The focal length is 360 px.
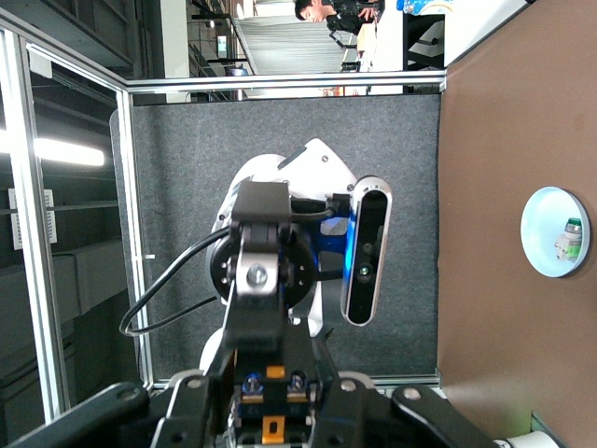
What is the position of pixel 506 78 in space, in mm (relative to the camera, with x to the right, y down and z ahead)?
(524, -375, 912)

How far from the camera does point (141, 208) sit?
141.8 cm

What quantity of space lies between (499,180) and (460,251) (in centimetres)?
33.1

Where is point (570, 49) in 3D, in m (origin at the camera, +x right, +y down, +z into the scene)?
(0.524, -0.342, 0.697)

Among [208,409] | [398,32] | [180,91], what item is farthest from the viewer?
[398,32]

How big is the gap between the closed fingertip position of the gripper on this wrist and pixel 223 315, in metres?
1.422

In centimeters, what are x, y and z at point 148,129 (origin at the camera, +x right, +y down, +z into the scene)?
(-60.8, -38.5, 143.6)

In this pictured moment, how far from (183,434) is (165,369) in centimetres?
166.3

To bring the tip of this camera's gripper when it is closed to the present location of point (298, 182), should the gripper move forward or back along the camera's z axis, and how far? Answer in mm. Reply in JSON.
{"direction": "forward", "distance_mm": 99}

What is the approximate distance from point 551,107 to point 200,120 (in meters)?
1.154

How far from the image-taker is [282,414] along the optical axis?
118 mm

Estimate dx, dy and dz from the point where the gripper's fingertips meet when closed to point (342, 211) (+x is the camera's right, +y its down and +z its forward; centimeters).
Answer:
(4.0, -7.0, 8.8)

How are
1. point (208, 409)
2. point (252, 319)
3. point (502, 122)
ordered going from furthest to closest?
1. point (502, 122)
2. point (252, 319)
3. point (208, 409)

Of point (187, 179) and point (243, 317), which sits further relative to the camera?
point (187, 179)

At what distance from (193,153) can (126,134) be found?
24.9 cm

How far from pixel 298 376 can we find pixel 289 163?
173 mm

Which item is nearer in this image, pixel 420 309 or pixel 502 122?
pixel 502 122

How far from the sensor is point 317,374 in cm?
12.6

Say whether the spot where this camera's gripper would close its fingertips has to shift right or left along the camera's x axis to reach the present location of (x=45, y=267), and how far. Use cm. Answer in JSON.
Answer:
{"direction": "left", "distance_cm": 59.7}

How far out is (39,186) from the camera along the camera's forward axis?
2.784 ft

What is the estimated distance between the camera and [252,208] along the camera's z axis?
14.4cm

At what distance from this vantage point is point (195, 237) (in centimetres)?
147.6

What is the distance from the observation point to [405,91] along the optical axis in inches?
55.16

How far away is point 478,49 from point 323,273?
107.4 cm

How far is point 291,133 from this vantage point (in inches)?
55.51

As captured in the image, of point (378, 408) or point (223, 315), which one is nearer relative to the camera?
point (378, 408)

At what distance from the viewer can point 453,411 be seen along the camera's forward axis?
103mm
